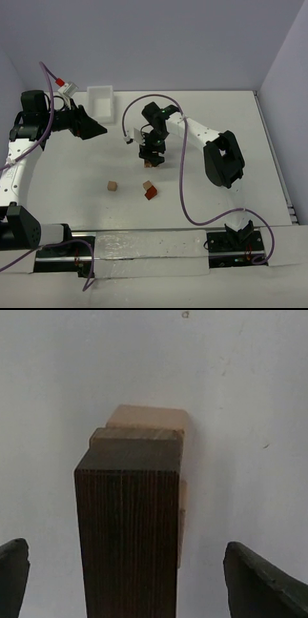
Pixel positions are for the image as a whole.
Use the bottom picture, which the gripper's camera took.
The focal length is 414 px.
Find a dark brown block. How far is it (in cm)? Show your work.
Pixel: (129, 533)
Opposite edges: (78, 529), (178, 533)
Size in the image = √((178 - 78)² + (533 - 529)²) = 100 px
Actual size ≈ 3.0 cm
Distance = focal length × actual size / size in the image = 414 × 3.0 / 100 = 12.4 cm
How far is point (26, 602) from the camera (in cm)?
23.6
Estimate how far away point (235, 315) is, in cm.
15.9
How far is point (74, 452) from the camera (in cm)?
19.2
